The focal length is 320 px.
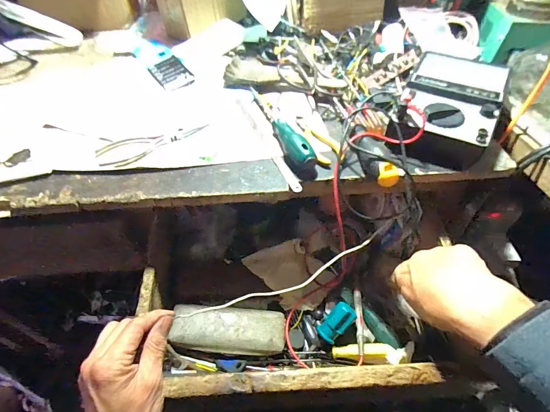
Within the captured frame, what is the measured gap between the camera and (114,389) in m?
0.268

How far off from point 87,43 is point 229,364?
0.658m

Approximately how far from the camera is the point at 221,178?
0.381 metres

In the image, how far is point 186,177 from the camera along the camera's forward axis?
15.05 inches

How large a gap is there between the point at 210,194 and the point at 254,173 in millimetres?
60

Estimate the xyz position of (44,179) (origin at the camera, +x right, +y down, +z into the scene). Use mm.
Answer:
(-291, -34, 374)

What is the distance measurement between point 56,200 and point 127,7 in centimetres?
50.9

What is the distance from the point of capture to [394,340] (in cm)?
41.3

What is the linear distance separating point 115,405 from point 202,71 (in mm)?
483

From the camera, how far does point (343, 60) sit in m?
0.539

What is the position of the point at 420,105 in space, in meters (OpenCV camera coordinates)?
(0.178, -0.125, 0.407)

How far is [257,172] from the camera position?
38.6 cm

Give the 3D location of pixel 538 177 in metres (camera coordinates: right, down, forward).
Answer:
(0.318, -0.035, 0.412)

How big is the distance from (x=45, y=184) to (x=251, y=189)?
0.255 metres

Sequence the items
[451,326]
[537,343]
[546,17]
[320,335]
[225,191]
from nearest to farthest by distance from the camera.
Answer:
[537,343]
[451,326]
[225,191]
[320,335]
[546,17]

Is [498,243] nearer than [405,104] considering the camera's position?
No

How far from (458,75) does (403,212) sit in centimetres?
19.3

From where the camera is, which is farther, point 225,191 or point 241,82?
point 241,82

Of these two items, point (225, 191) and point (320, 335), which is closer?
point (225, 191)

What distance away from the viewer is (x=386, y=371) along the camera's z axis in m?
0.326

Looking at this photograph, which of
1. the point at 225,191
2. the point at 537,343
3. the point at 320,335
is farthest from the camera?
the point at 320,335

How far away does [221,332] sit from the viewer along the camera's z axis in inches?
15.98

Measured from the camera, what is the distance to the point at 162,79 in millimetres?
516
